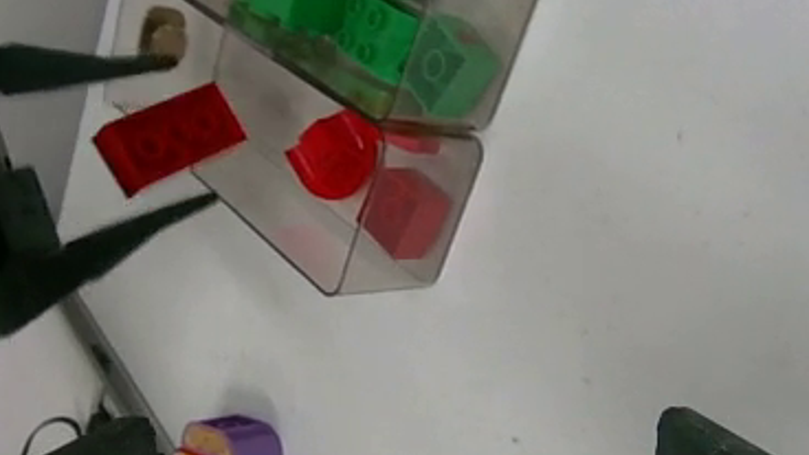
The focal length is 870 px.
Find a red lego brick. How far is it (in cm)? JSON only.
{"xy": [183, 130], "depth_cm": 39.7}
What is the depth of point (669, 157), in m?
0.320
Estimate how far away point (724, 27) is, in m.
0.301
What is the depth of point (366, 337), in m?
0.450
